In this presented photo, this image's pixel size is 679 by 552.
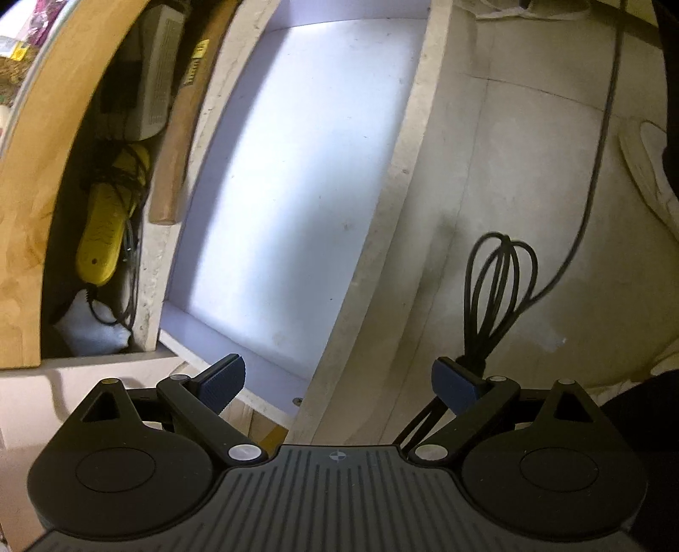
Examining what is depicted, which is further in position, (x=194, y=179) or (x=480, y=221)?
(x=480, y=221)

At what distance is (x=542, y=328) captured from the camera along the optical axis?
27.6cm

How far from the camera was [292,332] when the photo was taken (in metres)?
0.293

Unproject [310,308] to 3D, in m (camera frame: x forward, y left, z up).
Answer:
(0.286, 0.024, -0.021)

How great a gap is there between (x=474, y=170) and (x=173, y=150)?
0.309 metres

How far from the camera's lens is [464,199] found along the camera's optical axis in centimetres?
32.0

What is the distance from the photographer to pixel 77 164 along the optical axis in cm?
23.0

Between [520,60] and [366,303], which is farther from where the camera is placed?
[520,60]

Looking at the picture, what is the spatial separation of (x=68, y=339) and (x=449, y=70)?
0.407m

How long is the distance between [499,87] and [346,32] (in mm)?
200

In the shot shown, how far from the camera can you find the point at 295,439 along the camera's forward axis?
167 millimetres

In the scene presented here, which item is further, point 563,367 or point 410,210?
point 563,367

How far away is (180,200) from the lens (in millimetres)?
250

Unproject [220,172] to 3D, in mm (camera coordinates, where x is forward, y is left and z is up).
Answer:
(349, 142, 137)

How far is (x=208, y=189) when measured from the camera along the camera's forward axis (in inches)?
14.01

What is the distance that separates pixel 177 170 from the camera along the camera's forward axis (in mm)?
235

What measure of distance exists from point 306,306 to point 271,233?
0.275 ft

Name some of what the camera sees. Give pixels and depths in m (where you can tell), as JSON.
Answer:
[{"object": "coiled black cable", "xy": [501, 289]}, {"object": "wooden-handled hammer", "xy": [187, 128], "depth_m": 0.236}, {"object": "bare white floor", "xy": [297, 178], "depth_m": 0.300}, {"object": "white shoe", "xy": [649, 170]}, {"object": "grey ribbed box", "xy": [157, 81], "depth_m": 0.236}, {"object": "white bag", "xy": [89, 331], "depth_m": 0.239}]
